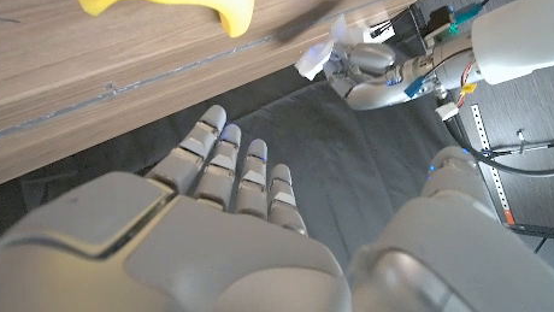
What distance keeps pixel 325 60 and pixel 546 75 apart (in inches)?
70.52

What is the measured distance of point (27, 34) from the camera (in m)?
0.187

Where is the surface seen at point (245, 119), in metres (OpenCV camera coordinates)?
(-0.085, -0.089, 0.707)

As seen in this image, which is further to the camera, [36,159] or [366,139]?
[366,139]

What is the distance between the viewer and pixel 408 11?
36.22 inches

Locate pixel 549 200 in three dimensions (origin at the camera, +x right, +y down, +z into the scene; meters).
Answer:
(1.803, 0.272, 1.783)

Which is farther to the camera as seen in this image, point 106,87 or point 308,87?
point 308,87

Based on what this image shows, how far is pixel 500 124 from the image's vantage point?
1.769 metres

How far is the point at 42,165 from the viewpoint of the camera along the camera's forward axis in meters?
0.518

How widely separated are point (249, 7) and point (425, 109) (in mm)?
896

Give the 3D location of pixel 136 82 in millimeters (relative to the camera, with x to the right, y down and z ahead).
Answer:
(-189, -91, 358)

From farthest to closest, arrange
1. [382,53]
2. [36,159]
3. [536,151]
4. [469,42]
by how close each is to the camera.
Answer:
[536,151] > [36,159] > [382,53] > [469,42]

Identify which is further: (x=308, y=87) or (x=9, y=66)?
(x=308, y=87)

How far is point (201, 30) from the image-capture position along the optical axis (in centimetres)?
30.8

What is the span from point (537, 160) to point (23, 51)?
7.869 ft

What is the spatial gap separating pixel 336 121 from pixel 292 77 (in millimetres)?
181

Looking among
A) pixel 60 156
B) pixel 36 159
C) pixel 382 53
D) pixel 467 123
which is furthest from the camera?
pixel 467 123

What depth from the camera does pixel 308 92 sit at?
78.8 cm

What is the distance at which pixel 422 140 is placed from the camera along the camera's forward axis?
0.926 meters

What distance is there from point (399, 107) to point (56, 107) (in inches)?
35.56

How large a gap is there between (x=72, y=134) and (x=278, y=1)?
37.4cm

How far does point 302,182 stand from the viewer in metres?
0.752

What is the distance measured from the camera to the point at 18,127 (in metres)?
0.317
